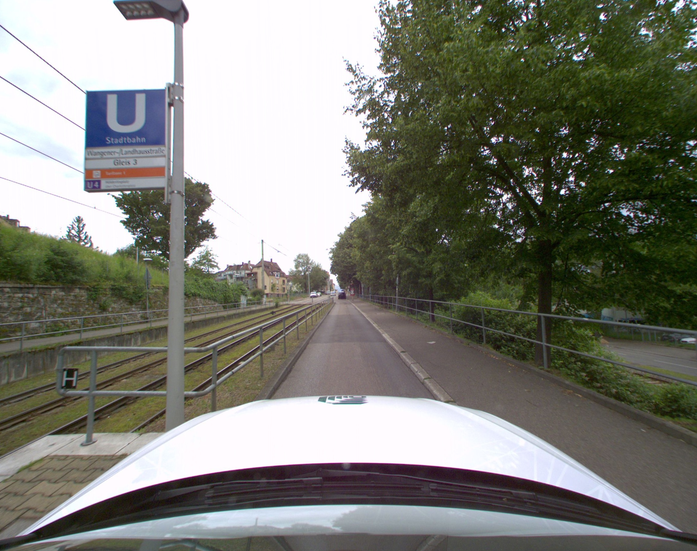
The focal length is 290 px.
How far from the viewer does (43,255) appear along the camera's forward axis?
1247 cm

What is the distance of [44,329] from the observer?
1196 cm

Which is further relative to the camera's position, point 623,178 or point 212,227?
point 212,227

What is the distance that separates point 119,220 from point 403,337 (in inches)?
1245

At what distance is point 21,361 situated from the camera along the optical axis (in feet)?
27.6

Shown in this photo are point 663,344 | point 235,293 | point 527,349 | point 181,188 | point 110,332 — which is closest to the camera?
point 181,188

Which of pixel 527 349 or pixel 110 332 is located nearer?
pixel 527 349

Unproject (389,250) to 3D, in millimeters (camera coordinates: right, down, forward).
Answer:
(1886, -1152, 13885)

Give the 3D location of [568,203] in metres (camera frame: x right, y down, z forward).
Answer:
(3.62, -1.17, 5.04)

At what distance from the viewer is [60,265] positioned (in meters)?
12.8

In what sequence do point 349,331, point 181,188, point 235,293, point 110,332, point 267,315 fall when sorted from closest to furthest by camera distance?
point 181,188 → point 349,331 → point 110,332 → point 267,315 → point 235,293

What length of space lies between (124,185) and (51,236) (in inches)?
797

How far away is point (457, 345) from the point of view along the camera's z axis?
23.2 ft

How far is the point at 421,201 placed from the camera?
17.8 feet

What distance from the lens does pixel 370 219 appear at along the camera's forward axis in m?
13.9

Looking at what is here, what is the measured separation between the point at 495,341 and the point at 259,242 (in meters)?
43.4

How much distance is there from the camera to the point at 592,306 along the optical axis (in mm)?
6994

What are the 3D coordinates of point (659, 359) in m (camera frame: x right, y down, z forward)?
(29.45, 7.89, 28.79)

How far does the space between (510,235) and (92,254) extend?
73.4ft

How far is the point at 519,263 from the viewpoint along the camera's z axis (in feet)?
17.8

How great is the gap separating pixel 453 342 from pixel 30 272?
653 inches

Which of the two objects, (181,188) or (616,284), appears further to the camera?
(616,284)

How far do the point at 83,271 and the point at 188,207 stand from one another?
53.5 feet
